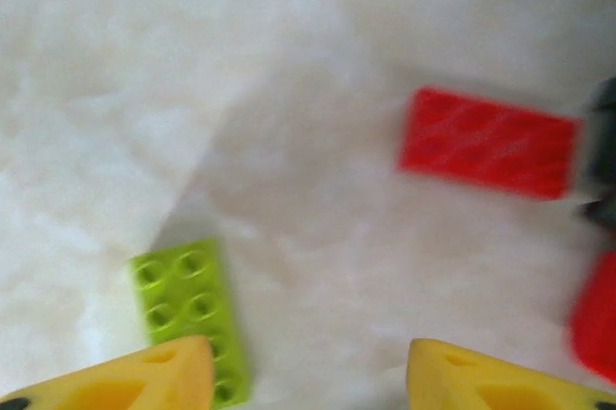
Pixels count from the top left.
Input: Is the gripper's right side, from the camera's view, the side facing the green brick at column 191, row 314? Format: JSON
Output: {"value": "no"}
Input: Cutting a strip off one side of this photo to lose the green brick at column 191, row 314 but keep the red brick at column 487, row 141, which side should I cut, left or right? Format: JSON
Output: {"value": "left"}
